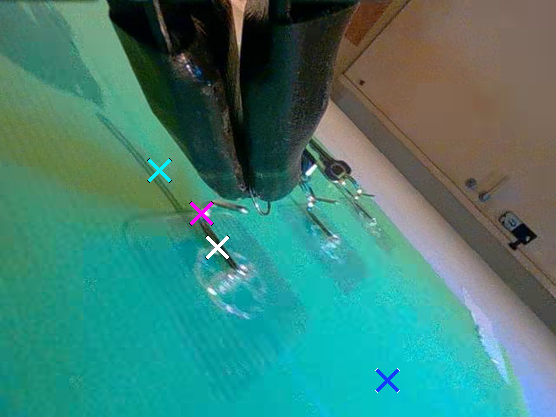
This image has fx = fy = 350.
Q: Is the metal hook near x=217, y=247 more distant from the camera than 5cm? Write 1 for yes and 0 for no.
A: 1
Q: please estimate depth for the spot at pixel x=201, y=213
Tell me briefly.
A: Maybe 12.2cm.
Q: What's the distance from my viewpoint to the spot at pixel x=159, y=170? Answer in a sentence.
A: That's 12.4cm.
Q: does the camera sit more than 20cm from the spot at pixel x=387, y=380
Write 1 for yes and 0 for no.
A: 0
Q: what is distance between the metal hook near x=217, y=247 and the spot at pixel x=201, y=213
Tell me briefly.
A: Close to 1.5cm.
